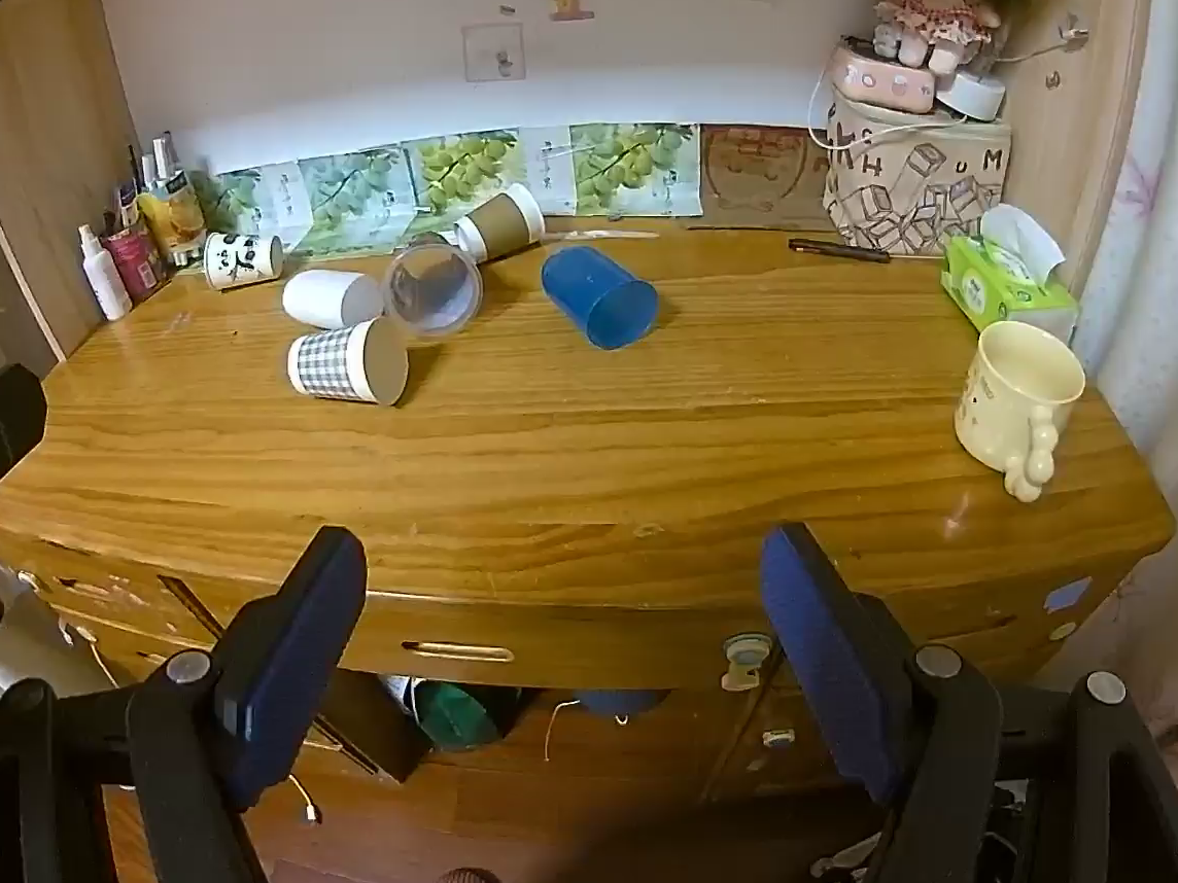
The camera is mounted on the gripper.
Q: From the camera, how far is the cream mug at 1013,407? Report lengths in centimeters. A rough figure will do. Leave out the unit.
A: 35
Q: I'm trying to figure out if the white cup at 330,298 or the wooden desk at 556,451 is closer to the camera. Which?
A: wooden desk
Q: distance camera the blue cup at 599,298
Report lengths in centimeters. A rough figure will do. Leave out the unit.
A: 50
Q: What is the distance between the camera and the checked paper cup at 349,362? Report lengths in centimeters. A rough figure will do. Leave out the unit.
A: 46
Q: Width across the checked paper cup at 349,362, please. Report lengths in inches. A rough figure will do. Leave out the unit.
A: 2
